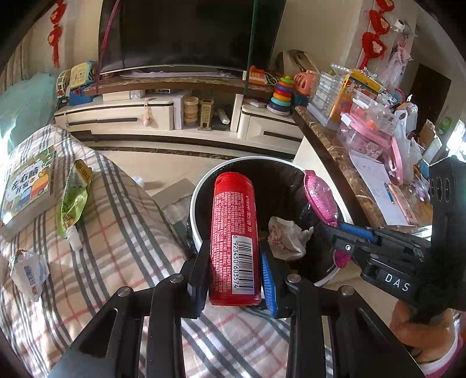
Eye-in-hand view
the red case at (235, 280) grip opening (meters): 0.03
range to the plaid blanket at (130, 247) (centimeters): 16
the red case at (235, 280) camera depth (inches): 3
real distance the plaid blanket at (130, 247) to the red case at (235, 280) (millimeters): 139
